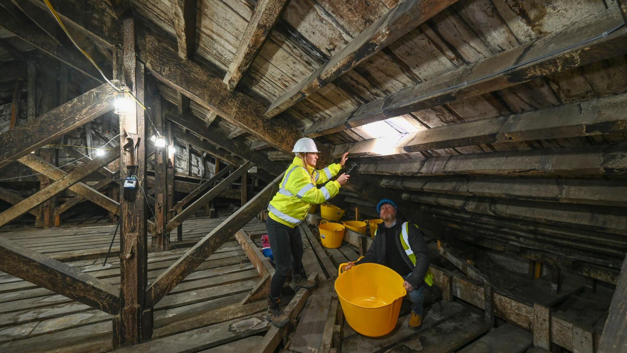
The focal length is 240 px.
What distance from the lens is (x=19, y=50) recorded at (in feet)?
20.3

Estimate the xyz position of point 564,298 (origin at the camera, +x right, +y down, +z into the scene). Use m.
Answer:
(3.93, 1.90, 3.75)

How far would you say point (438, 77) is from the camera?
1.61 m

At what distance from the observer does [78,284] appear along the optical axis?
1.98 metres

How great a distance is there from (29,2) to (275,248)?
11.3 ft

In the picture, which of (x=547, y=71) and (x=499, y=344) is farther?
(x=499, y=344)

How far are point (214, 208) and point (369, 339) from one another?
8019mm

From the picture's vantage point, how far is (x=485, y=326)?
100 inches

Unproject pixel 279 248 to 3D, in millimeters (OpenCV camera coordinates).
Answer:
(-357, 767, 2551)

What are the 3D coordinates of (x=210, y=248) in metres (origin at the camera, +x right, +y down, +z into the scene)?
(-1.11, 0.78, 2.59)

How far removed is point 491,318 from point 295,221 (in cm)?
235

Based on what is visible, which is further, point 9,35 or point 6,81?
point 6,81

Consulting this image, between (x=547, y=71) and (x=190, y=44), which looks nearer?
(x=547, y=71)

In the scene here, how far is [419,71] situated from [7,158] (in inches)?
122

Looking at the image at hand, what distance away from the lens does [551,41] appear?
110cm

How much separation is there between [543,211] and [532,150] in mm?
1008

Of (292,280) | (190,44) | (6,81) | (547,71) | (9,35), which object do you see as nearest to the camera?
(547,71)

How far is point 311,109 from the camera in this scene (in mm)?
2756

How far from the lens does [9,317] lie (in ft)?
8.45

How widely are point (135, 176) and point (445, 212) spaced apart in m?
4.15

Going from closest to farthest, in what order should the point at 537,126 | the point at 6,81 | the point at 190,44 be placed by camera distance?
the point at 537,126 → the point at 190,44 → the point at 6,81

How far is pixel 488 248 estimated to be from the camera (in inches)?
213

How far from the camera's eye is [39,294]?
3076 millimetres
